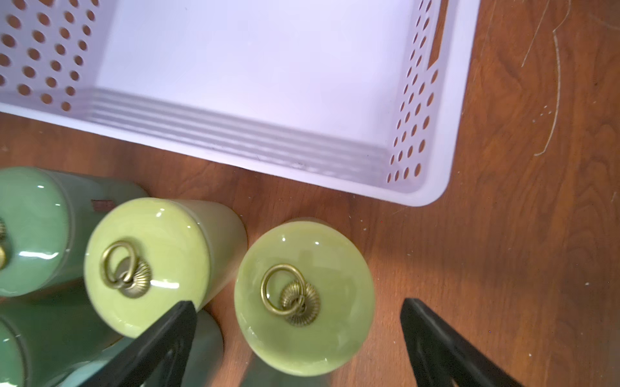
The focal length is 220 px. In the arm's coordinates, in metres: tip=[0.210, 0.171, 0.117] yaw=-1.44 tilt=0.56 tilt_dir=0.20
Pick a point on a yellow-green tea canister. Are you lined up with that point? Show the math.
Yellow-green tea canister: pixel (321, 255)
Where the gripper would land: (303, 302)
Error right in the picture ≈ 0.010 m
Error up in the picture ≈ 0.021 m
Picture right, in the arm's axes = (cos(yaw), sin(yaw)) = (cos(-1.44), sin(-1.44)) = (0.130, -0.991)
Picture up, in the arm's axes = (-sin(yaw), cos(yaw)) = (0.991, 0.130)
Move = error right * picture right + error up * picture up = 0.010 * (0.130, -0.991) + 0.021 * (0.991, 0.130) = (0.022, -0.007) m
Goal = tip + move = (0.210, 0.171) + (0.022, -0.007) = (0.232, 0.164) m
Length of the move = sqrt(0.022^2 + (-0.007)^2) = 0.023 m
Lined up (within 0.02 m)? 0.023 >= 0.02, so no
